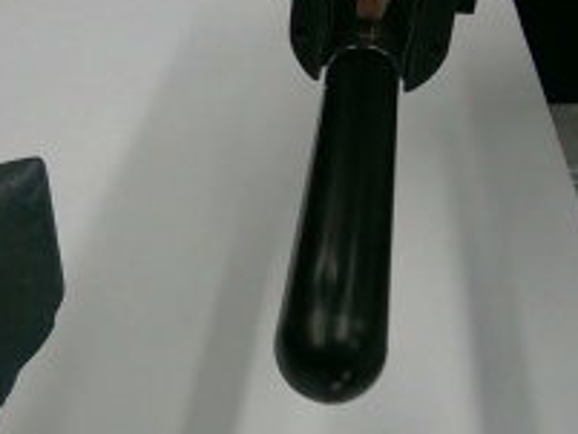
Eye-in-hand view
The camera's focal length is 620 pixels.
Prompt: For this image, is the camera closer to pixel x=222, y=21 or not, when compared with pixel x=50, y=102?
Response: no

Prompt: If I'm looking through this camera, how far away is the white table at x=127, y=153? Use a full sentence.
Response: The white table at x=127, y=153 lies at roughly 315 millimetres from the camera.

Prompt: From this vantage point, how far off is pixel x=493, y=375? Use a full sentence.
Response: Measured from the camera, pixel x=493, y=375 is 214 millimetres away.

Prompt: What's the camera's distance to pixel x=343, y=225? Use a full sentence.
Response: The range from the camera to pixel x=343, y=225 is 105 millimetres.

